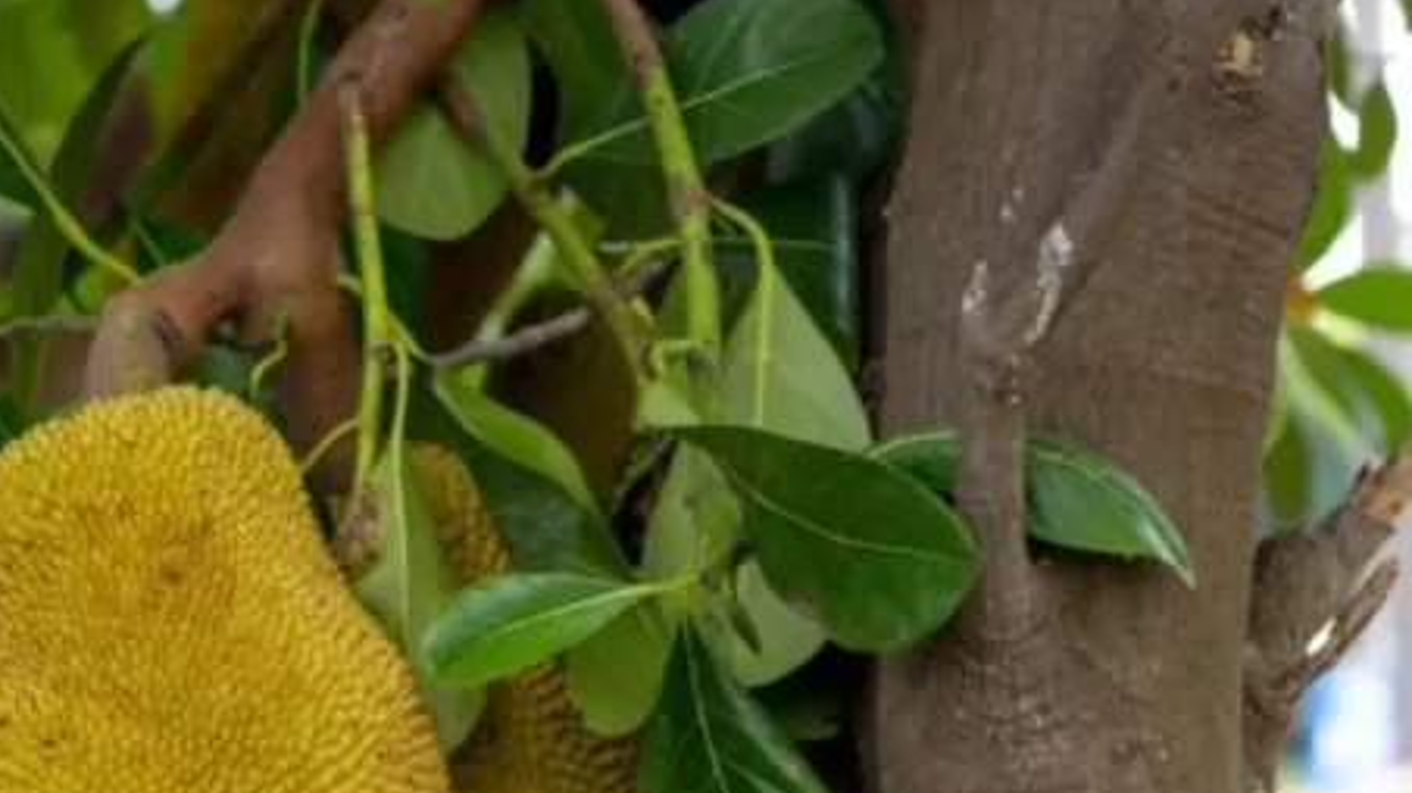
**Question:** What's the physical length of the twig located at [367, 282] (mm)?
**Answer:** approximately 166 mm

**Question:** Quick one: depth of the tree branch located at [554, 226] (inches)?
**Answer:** approximately 79.0 in

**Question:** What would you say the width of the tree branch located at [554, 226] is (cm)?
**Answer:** approximately 1.2 cm

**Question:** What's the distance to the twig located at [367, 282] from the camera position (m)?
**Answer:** approximately 1.917 m

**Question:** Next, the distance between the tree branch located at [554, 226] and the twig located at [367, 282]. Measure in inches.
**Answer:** approximately 4.9 in

